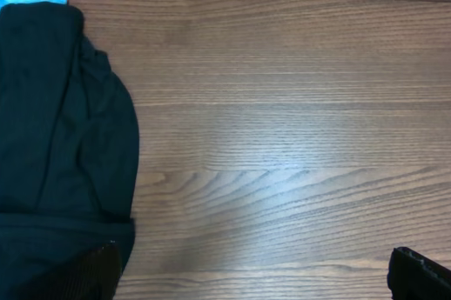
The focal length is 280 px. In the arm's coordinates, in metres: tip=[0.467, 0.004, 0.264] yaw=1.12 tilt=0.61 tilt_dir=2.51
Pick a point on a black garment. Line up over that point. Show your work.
Black garment: pixel (58, 130)
Spot straight below the gripper: (228, 214)
Gap right in the picture ≈ -0.195 m
Gap up in the picture ≈ 0.093 m
Picture right, in the arm's axes = (cos(yaw), sin(yaw)) = (cos(1.12), sin(1.12)) = (0.436, 0.900)
Picture up, in the arm's axes = (-sin(yaw), cos(yaw)) = (-0.900, 0.436)
Move = gap right * picture right + gap up * picture up = -0.195 * (0.436, 0.900) + 0.093 * (-0.900, 0.436) = (-0.169, -0.135) m
Target = tip + move = (0.467, 0.004) + (-0.169, -0.135) = (0.298, -0.131) m
Distance to move = sqrt((-0.169)^2 + (-0.135)^2) = 0.216 m
Lined up before moving (within 0.02 m)? 0.216 >= 0.02, so no
